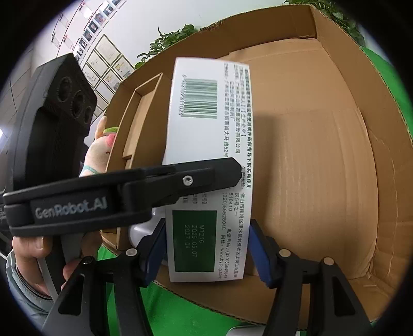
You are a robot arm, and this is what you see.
The pink plush pig near <99, 149> from the surface at <238, 199>, distance? About 225 mm.
The surface at <212, 236> from the surface at <213, 283>, distance? About 42 mm.
The surface at <301, 195> from the surface at <328, 125>, distance? About 78 mm.
The surface at <248, 207> from the surface at <201, 298>, distance? About 73 mm.
How far from the camera would you say the surface at <212, 236> is? It's about 107 mm away.
